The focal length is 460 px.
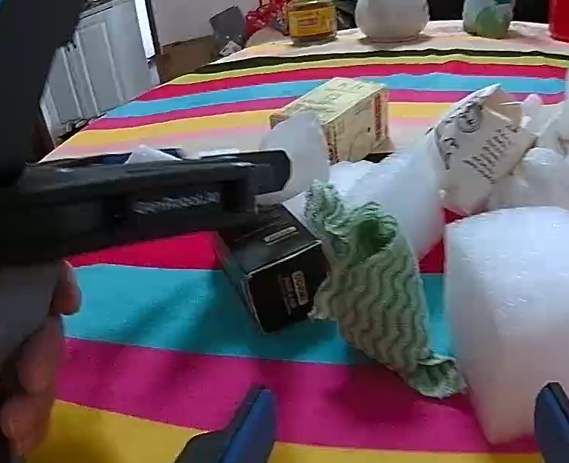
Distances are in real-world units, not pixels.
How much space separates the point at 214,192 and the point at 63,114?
3689 millimetres

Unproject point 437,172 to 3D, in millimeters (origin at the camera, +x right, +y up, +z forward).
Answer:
(74, 30, 219)

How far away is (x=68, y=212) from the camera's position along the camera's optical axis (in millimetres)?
119

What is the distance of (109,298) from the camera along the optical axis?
0.278 m

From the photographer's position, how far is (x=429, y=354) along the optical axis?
6.98 inches

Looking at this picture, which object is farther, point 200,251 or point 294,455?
point 200,251

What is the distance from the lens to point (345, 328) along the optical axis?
0.604ft

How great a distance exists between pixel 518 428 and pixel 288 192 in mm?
145

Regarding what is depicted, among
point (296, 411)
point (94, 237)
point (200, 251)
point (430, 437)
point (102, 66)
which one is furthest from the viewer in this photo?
point (102, 66)

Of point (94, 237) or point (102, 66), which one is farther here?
point (102, 66)

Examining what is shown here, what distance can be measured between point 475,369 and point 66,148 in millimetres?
605

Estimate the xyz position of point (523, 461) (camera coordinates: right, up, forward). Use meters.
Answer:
(0.083, -0.084, 0.135)

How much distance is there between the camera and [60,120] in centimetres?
329.5

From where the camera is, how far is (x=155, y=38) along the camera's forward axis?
4.038 metres

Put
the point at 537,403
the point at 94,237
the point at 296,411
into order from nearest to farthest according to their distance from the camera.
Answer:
the point at 537,403 → the point at 94,237 → the point at 296,411

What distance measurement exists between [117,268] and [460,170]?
229 millimetres

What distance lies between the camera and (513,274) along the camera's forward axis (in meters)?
0.128

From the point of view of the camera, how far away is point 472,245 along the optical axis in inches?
5.79

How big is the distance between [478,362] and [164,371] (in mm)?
149

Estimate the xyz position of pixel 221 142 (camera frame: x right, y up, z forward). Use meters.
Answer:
(-0.066, 0.089, 0.459)

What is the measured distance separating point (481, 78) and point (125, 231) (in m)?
0.507

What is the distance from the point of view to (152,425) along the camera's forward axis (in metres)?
0.191

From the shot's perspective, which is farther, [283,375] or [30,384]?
[283,375]
